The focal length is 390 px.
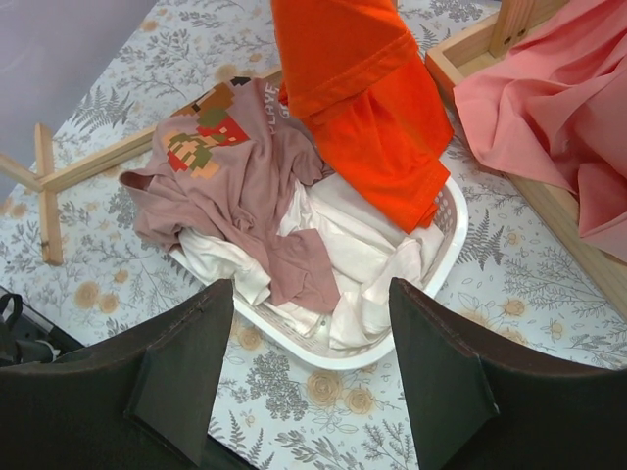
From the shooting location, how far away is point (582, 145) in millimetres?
404

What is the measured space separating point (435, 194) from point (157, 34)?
61.7 centimetres

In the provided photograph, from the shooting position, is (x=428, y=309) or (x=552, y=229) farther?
(x=552, y=229)

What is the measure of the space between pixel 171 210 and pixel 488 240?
35.7 centimetres

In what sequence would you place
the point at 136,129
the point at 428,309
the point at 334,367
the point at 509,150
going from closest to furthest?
1. the point at 428,309
2. the point at 334,367
3. the point at 509,150
4. the point at 136,129

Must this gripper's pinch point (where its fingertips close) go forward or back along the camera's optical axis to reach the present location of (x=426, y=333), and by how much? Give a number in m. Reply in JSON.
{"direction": "back", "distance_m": 0.049}

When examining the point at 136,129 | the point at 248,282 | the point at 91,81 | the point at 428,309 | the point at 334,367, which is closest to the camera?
the point at 428,309

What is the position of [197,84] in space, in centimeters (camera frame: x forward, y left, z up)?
(63.8, 19.4, 25.8)

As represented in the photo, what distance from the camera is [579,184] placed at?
39.9 cm

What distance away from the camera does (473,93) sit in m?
0.456

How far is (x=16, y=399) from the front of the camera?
46 millimetres

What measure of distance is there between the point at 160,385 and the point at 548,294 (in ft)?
1.456

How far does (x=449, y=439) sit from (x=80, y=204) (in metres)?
0.655

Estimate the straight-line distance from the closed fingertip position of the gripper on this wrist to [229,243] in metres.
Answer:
0.265

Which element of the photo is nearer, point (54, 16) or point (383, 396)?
point (383, 396)

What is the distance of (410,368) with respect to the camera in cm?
11.6

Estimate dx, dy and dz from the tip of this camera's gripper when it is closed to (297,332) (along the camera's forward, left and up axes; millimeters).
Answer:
(262, 16, -80)

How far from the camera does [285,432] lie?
0.423 m

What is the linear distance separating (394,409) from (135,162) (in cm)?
51.4

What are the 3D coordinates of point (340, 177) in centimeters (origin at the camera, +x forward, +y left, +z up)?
(46.0, -3.2, 7.3)

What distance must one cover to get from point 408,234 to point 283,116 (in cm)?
20.7

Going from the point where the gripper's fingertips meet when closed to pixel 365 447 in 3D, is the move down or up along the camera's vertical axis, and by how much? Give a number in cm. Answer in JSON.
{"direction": "down", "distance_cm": 20.0}

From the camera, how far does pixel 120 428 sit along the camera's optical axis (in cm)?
6.5

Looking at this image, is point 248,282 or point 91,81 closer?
point 248,282

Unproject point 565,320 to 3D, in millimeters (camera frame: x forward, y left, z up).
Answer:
(404, -267, -86)

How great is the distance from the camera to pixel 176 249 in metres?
0.423

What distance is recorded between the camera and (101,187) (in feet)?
1.971
